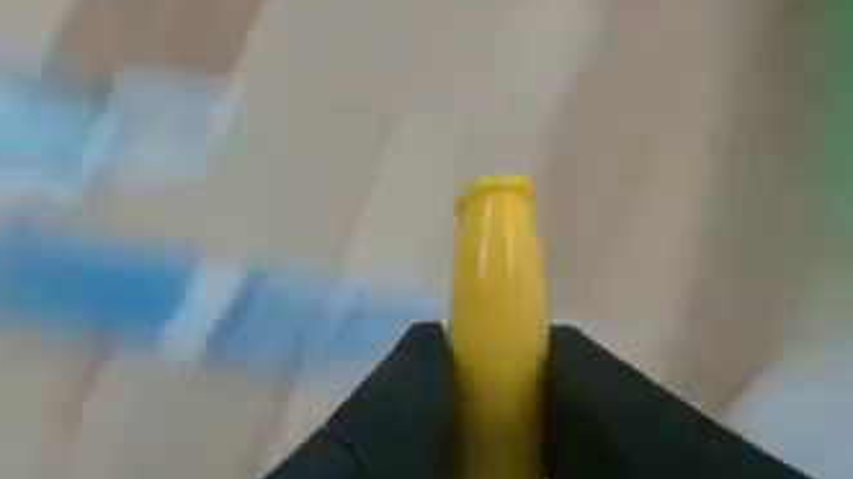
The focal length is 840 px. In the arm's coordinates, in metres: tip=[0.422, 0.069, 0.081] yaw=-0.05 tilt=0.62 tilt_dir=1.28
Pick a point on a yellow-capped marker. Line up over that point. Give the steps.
Yellow-capped marker: pixel (496, 312)
Spot straight below the gripper: (495, 352)
Gap right in the picture ≈ -0.004 m
Gap up in the picture ≈ 0.004 m
Picture right, in the arm's axes = (cos(yaw), sin(yaw)) = (cos(-0.05), sin(-0.05)) = (0.999, -0.050)
Picture up, in the arm's axes = (-sin(yaw), cos(yaw)) = (0.050, 0.999)
Move = gap right × picture right + gap up × picture up = -0.004 × (0.999, -0.050) + 0.004 × (0.050, 0.999) = (-0.004, 0.004) m
New position = tip + move = (0.422, 0.069) + (-0.004, 0.004) = (0.418, 0.073) m
Distance to move = √((-0.004)² + 0.004²) = 0.006 m
Lined up before moving (within 0.02 m)? 0.006 < 0.02, so yes
